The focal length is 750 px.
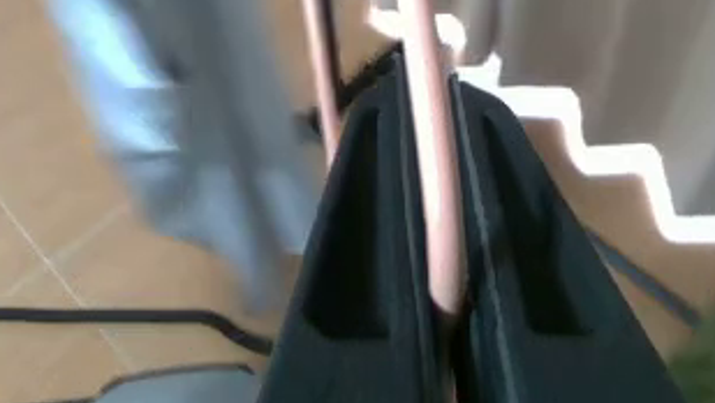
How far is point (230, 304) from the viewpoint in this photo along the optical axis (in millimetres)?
1182

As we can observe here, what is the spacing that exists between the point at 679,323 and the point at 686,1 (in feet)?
1.576

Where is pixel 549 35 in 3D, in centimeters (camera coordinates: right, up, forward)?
(30.1, 25.9, 115.8)

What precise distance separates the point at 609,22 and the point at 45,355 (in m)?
0.968

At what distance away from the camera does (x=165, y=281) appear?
3.934 ft

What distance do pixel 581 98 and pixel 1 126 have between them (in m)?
1.028

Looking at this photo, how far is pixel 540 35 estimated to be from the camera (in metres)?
1.169

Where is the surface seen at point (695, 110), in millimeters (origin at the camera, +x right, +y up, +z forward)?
(482, 130, 1055)

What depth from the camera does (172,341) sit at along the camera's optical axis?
1158mm

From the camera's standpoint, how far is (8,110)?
1386 mm

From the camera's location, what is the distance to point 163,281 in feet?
3.935

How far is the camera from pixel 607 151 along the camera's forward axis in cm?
127.4

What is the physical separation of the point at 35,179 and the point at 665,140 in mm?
1051

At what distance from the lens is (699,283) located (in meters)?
1.158

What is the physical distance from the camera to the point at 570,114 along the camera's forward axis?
1.296 meters

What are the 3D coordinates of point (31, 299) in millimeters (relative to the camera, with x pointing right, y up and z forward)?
(-512, -153, 1209)
